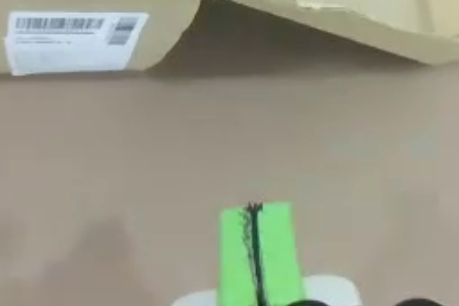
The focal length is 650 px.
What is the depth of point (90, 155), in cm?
29.8
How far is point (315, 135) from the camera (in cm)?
33.8
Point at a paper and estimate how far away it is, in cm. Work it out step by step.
Pixel: (47, 42)
Endpoints: (6, 43), (135, 43)
Apparent size = 135 − 6 = 129 px
Real size ≈ 5.0 cm
Depth = focal length × real size / apparent size = 650 × 5.0 / 129 = 25.2 cm
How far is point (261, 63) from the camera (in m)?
0.338
